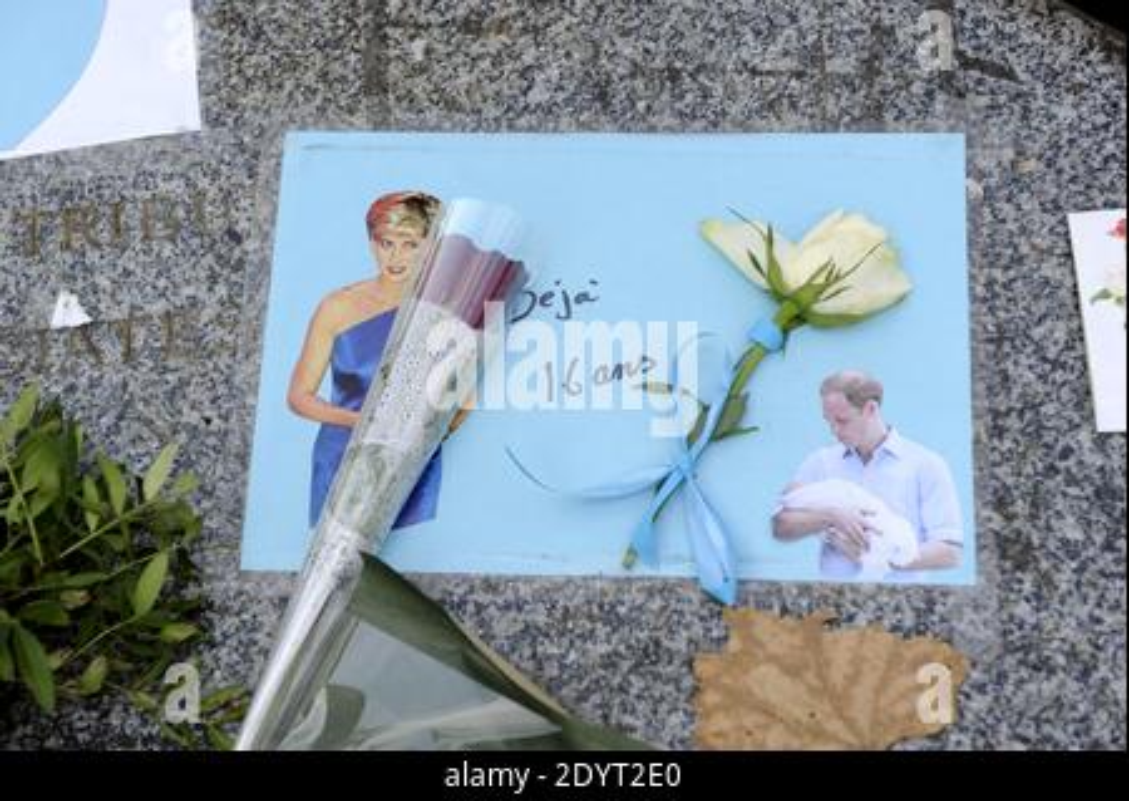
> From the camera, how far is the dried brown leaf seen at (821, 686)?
about 121 cm
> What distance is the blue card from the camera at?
about 129 cm
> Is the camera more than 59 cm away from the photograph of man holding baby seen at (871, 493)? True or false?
true
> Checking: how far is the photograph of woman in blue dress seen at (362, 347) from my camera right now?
about 129 cm
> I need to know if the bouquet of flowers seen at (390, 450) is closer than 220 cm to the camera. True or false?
true
